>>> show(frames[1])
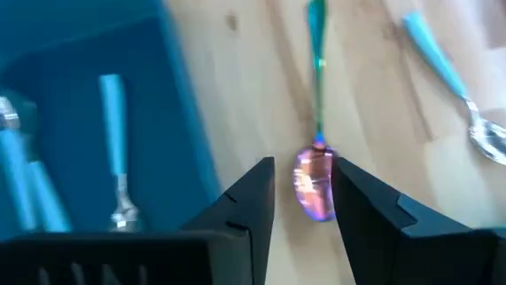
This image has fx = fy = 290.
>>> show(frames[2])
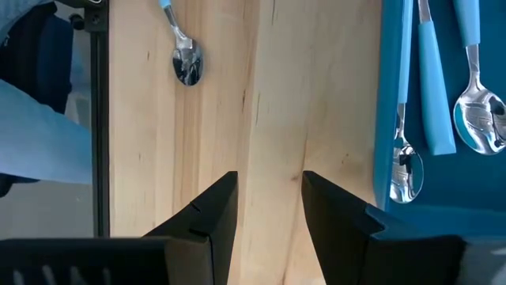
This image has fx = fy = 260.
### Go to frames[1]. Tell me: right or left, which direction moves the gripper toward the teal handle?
right

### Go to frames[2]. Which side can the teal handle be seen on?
right

